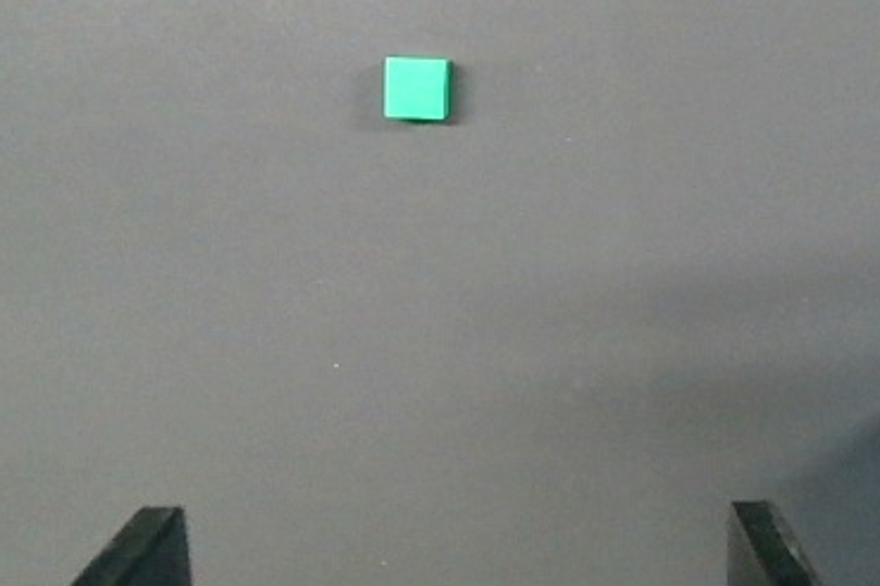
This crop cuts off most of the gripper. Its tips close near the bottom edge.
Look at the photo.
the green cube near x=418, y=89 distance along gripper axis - 41.1 centimeters
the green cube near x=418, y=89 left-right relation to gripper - left
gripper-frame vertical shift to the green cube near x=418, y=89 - 10.5 centimeters up
